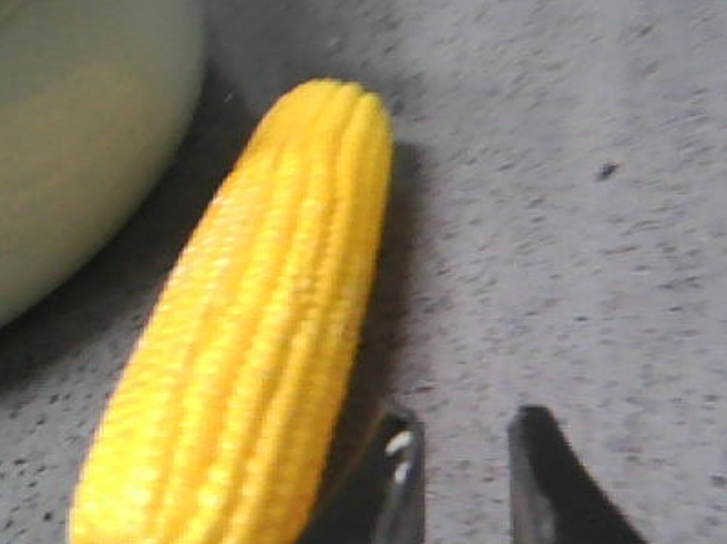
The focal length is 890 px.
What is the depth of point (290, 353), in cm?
20.7
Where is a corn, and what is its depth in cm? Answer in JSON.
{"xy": [206, 461], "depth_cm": 18.8}
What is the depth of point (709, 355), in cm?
23.9
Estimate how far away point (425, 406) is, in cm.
23.8
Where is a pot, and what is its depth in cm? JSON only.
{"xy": [40, 39], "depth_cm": 21.6}
